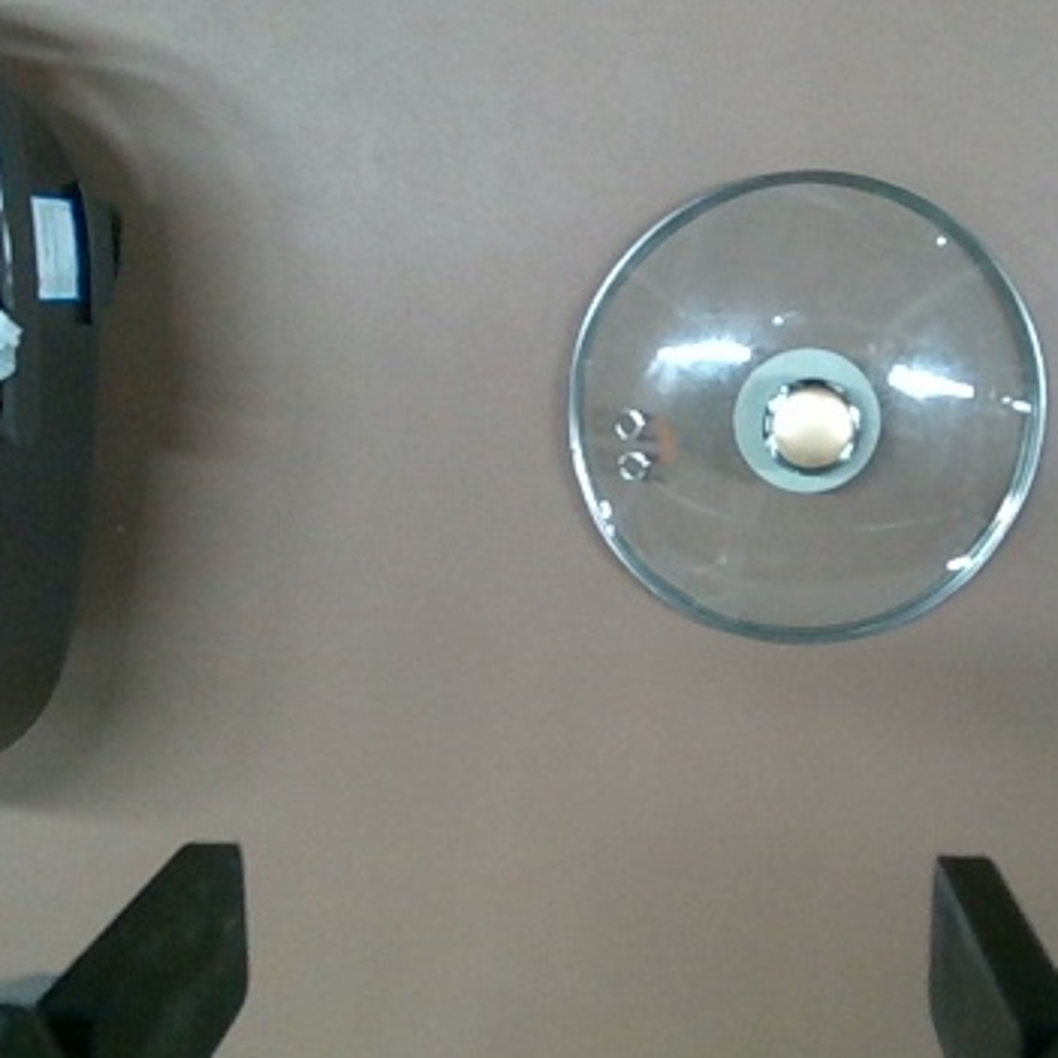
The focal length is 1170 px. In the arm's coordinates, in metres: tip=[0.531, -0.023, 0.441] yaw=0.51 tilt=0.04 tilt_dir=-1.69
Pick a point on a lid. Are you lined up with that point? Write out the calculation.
Lid: pixel (806, 402)
Going straight down, the gripper lands at: (664, 494)
Error right in the image: about 0.068 m
Error up in the image: about 0.049 m
Image right, in the arm's axes = (cos(yaw), sin(yaw)) = (cos(0.51), sin(0.51)) = (0.873, 0.488)
Image up, in the arm's axes = (-sin(yaw), cos(yaw)) = (-0.488, 0.873)
Move = error right * image right + error up * image up = 0.068 * (0.873, 0.488) + 0.049 * (-0.488, 0.873) = (0.035, 0.076) m
New position = tip + move = (0.531, -0.023) + (0.035, 0.076) = (0.566, 0.053) m
Distance to move = sqrt(0.035^2 + 0.076^2) = 0.084 m
Lined up (within 0.02 m)? 0.084 >= 0.02, so no
